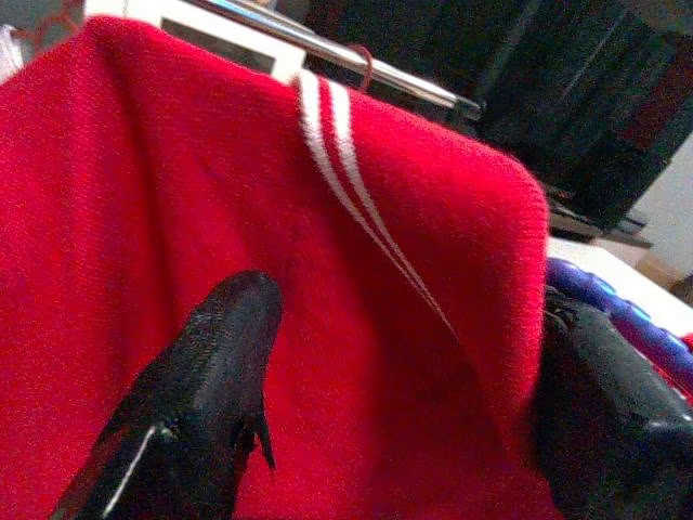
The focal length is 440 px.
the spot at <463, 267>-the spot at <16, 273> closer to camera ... the spot at <463, 267>
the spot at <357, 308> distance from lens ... 10.2 centimetres
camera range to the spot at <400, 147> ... 7.1 centimetres
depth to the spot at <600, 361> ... 6.4 centimetres
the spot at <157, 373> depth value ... 6.4 centimetres
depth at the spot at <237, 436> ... 7.0 centimetres
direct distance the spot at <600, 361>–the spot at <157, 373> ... 6.5 centimetres
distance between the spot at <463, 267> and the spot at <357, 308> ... 3.8 centimetres
